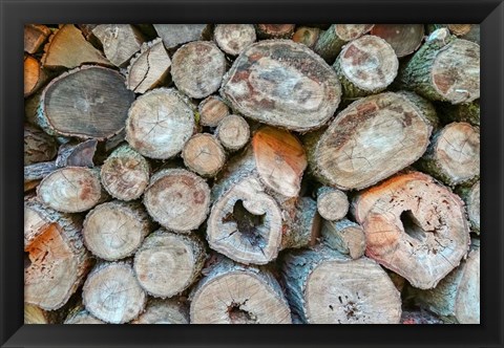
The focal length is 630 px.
the large round log seen at 282,85–the cut log seen at 372,140 distance - 1.0 feet
measured distance the surface at 265,47 to the surface at 378,207 - 1.8 feet
the cut log seen at 372,140 observed depth - 5.9 feet
sensor-to-large round log seen at 282,85 distance - 5.7 feet
